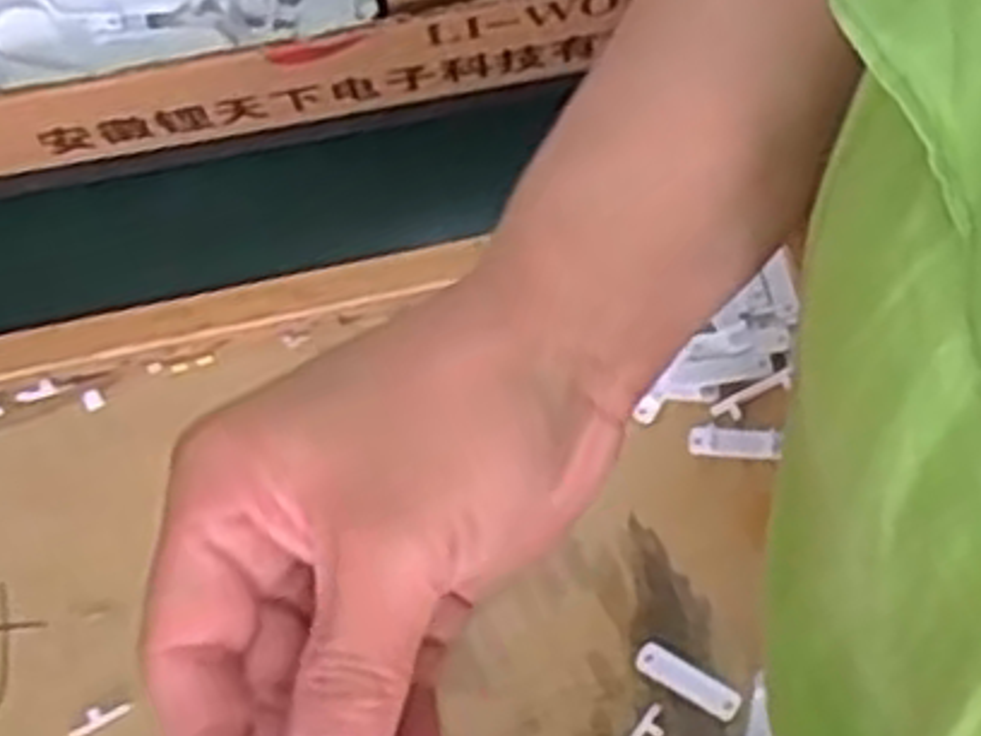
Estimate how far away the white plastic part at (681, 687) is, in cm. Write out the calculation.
Edge pixels: (637, 650), (739, 713)
Actual span ~ 4.0 cm
Span in the image = sqrt((739 - 637)**2 + (713 - 650)**2) = 120 px
Focal length ~ 1450 px
Distance = focal length * actual span / span in the image = 1450 * 4.0 / 120 = 48.3 cm
